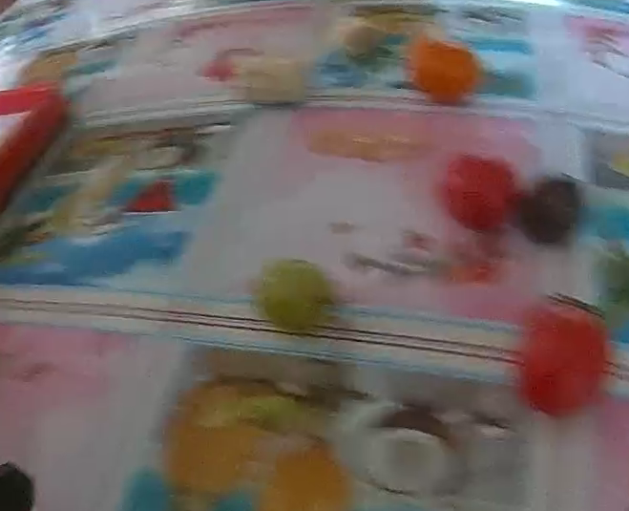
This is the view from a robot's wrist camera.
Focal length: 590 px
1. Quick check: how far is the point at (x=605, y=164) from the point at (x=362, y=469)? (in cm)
Around 17.6 centimeters, point to point.
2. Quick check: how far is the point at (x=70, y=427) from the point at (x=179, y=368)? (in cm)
Around 4.6 centimeters, point to point.
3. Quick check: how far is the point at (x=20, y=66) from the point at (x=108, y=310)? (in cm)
Around 35.6 centimeters, point to point.
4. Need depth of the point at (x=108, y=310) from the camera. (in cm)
22.8 centimeters, roughly.
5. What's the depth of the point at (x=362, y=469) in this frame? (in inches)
It's 6.5 inches away.
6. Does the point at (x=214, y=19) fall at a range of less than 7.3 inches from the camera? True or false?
False.
